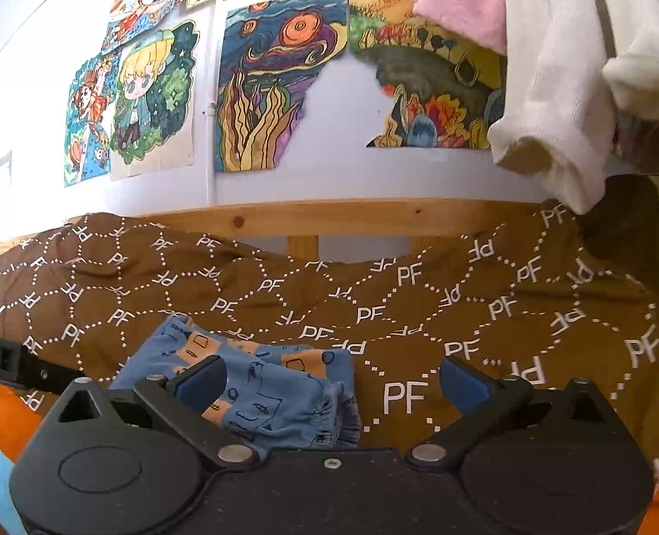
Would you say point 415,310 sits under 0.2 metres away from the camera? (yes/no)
No
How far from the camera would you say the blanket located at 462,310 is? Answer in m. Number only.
0.315
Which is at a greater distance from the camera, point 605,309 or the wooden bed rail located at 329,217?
wooden bed rail located at 329,217
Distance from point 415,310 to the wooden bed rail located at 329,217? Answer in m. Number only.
0.209
